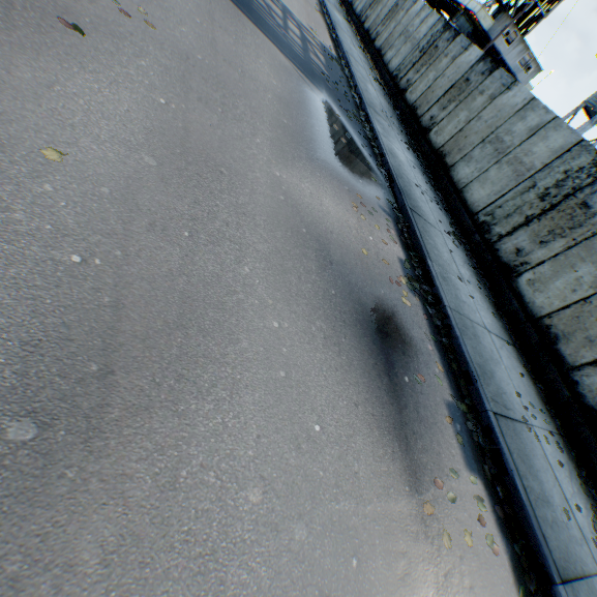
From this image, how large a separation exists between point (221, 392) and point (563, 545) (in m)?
4.84

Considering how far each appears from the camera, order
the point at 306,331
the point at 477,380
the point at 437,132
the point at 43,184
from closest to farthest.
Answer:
the point at 43,184, the point at 306,331, the point at 477,380, the point at 437,132

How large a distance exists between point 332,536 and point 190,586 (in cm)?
109

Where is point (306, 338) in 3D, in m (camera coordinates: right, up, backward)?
(0.09, -0.41, -3.43)

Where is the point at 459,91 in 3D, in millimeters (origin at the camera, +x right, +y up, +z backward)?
(5927, 7601, -11906)

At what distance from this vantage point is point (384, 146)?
9443mm

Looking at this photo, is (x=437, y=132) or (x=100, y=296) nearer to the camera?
(x=100, y=296)

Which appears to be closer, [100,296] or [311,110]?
[100,296]

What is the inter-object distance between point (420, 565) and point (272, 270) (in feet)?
9.86

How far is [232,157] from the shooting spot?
4.31 metres

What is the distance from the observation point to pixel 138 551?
5.78ft

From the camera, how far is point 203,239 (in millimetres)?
3213

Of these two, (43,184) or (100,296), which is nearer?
(100,296)

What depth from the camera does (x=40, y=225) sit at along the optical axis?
229cm

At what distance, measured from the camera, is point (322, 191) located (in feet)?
18.2

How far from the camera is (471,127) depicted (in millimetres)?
10875

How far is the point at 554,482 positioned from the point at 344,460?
4.18 m

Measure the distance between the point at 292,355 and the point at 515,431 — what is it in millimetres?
4091

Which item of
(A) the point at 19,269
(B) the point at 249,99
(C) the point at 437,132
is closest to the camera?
(A) the point at 19,269

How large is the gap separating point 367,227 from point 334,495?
4.53 metres

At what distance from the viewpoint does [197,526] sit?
1.99 m

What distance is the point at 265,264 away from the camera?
362 cm

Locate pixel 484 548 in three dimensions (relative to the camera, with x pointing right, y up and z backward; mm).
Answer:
(1951, -2614, -3512)
